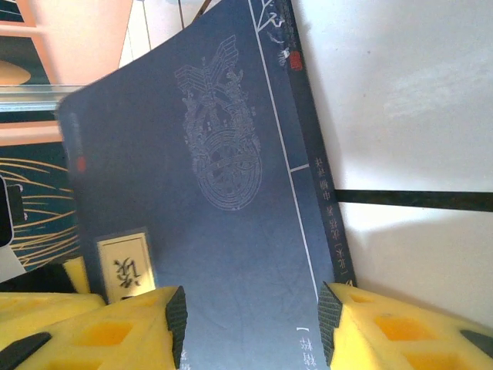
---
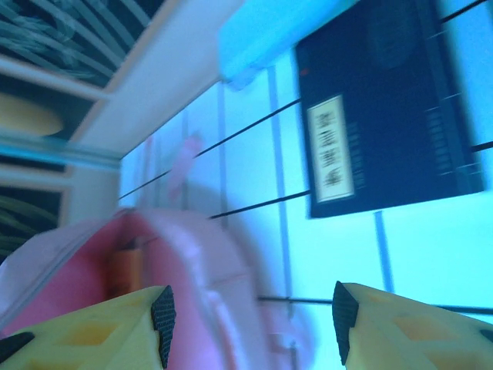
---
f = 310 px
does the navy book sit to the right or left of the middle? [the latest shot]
Right
